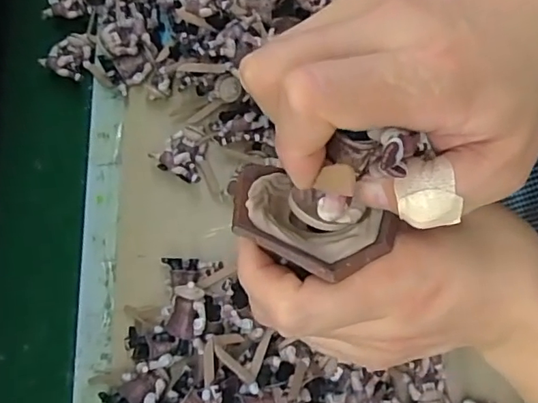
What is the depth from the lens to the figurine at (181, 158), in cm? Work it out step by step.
Opposite edges: (159, 169), (203, 132)
True size across the view: about 6.0 cm
Size in pixels = sqrt((203 - 159)^2 + (169 - 132)^2) = 57 px
Focal length: about 530 px
Distance = focal length * true size / size in pixels = 530 * 6.0 / 57 = 55.8 cm
